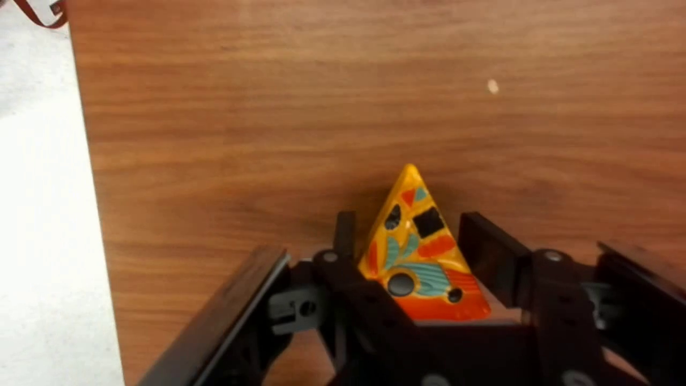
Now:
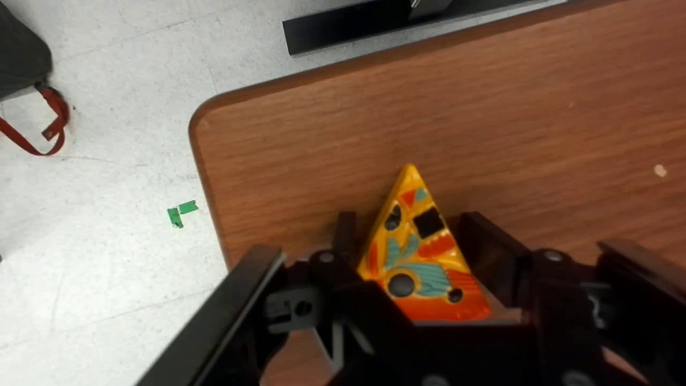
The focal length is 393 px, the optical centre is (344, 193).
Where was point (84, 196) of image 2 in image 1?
hidden
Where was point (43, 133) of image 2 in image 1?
[51, 6]
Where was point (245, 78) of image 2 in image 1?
out of view
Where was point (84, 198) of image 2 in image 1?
hidden
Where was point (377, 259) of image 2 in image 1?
on the gripper
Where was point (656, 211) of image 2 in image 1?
[485, 120]
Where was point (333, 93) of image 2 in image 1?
out of view
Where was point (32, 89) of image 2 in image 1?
out of view
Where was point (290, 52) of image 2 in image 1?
out of view
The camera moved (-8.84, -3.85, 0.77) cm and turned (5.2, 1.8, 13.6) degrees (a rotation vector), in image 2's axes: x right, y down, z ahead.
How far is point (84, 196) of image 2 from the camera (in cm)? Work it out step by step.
In image 1: hidden, so can't triangulate
Estimated depth ≈ 95.6 cm
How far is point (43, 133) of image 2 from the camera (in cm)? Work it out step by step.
In image 1: (51, 6)
Lens distortion: small
Corrected for the turn = (51, 6) rotated by (-5.2, -1.8, -13.6) degrees = (9, 118)
Parallax in x = 9 - 43 = -34 px
Pixels from centre = 9 - 344 = -335 px
Depth = (focal length × move right - pixels from centre × move ahead) / parallax = (393 × (-8.84) - (-335) × 0.77) / (-34) = (-3474.12 - (-257.95)) / (-34) = -3216.17 / (-34) = 94.6 cm
